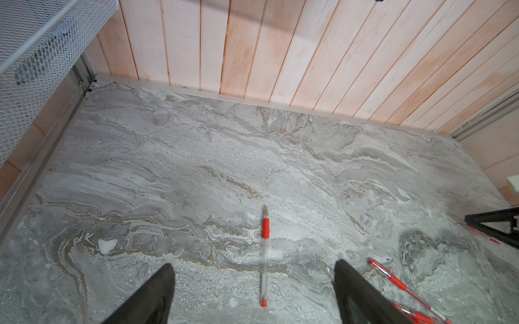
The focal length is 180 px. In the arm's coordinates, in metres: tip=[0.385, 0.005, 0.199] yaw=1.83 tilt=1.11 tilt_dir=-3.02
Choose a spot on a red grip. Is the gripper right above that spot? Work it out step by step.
Red grip: pixel (265, 219)
Spot straight below the gripper: (220, 290)
Gap right in the image ≈ 0.064 m
Gap up in the image ≈ 0.092 m
Image right, in the arm's axes = (cos(yaw), sin(yaw)) = (cos(1.83), sin(1.83)) = (-0.256, 0.967)
Image up, in the arm's axes = (-sin(yaw), cos(yaw)) = (-0.967, -0.256)
Move = gap right * image right + gap up * image up = 0.064 * (-0.256, 0.967) + 0.092 * (-0.967, -0.256) = (-0.105, 0.038) m
Target = tip + move = (0.385, 0.005) + (-0.105, 0.038) = (0.280, 0.043) m
Distance to move = sqrt((-0.105)^2 + 0.038^2) = 0.112 m
Lined up (within 0.02 m)? 0.112 >= 0.02, so no
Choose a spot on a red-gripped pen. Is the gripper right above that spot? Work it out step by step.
Red-gripped pen: pixel (373, 262)
Spot straight below the gripper: (220, 290)
Gap right in the image ≈ 0.254 m
Gap up in the image ≈ 0.038 m
Image right, in the arm's axes = (cos(yaw), sin(yaw)) = (cos(1.83), sin(1.83)) = (-0.256, 0.967)
Image up, in the arm's axes = (-sin(yaw), cos(yaw)) = (-0.967, -0.256)
Move = gap right * image right + gap up * image up = 0.254 * (-0.256, 0.967) + 0.038 * (-0.967, -0.256) = (-0.102, 0.236) m
Target = tip + move = (0.385, 0.005) + (-0.102, 0.236) = (0.283, 0.241) m
Distance to move = sqrt((-0.102)^2 + 0.236^2) = 0.257 m
Lined up (within 0.02 m)? 0.257 >= 0.02, so no
